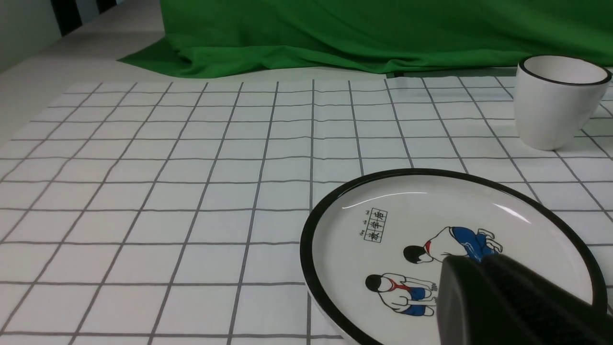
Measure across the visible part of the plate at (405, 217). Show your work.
Physical size ~ 18.6 cm
Opposite edges: (304, 277), (569, 228)
Size in pixels = sqrt((569 - 304)**2 + (277 - 228)**2) = 269 px
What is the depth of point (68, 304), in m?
0.278
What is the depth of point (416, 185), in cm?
35.4
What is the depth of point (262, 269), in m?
0.301
